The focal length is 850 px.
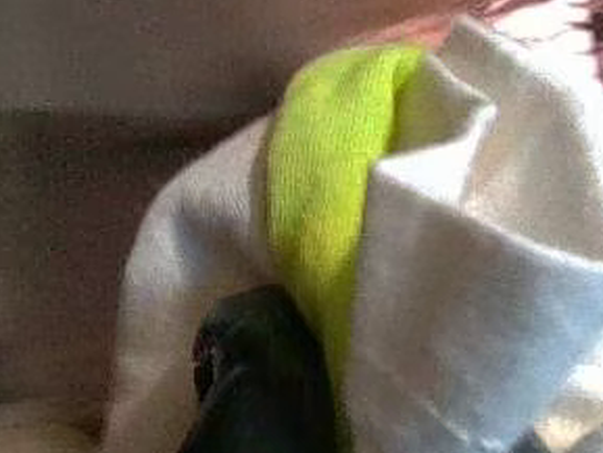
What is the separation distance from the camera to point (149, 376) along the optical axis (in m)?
0.108

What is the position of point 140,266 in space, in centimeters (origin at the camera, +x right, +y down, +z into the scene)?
(-2.2, 0.5, 11.4)

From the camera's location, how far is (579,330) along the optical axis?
5.7cm

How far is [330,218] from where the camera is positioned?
7.6cm

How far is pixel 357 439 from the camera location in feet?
0.205

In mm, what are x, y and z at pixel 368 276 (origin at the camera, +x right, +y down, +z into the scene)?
(5, 4, 63)

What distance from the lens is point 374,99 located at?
0.271 feet

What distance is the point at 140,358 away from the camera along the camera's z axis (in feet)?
0.362

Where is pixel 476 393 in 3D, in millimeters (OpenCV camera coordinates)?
(12, 12, 59)

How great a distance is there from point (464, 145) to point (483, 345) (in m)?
0.017

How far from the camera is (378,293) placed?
6.2 centimetres

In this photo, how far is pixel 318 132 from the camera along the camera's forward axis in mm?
83

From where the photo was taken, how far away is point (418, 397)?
0.197 ft

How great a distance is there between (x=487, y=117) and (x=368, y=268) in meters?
0.017
